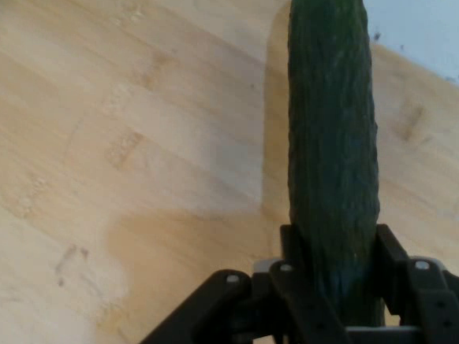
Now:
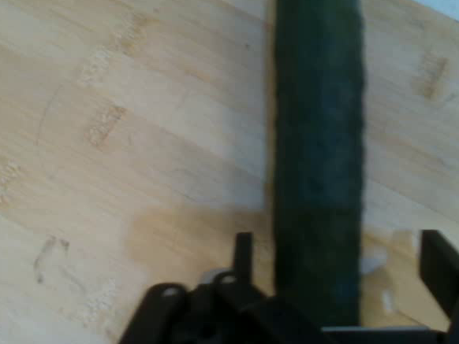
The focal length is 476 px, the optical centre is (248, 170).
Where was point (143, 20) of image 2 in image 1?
[162, 59]
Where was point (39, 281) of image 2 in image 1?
[60, 284]
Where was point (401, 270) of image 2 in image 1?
hidden
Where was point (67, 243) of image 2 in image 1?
[86, 252]
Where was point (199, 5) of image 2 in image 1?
[211, 48]
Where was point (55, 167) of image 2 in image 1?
[79, 184]
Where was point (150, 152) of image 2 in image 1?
[163, 174]
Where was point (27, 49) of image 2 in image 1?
[58, 78]
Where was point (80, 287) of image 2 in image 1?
[96, 291]
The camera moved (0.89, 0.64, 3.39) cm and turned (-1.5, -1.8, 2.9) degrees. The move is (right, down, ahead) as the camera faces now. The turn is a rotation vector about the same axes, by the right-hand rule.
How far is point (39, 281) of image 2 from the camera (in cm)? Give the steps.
In image 1: (60, 284)
Lens distortion: small
Corrected for the turn = (60, 284) rotated by (1.5, 1.8, -2.9) degrees = (84, 278)
Parallax in x = 84 - 39 = 45 px
Pixels from centre = 84 - 248 = -164 px
Depth = (focal length × move right - pixels from centre × move ahead) / parallax = (476 × 0.89 - (-164) × 3.39) / 45 = (423.64 - (-555.96)) / 45 = 979.6 / 45 = 21.8 cm
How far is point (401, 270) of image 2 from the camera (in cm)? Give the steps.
In image 1: hidden, so can't triangulate
Depth ≈ 22.1 cm
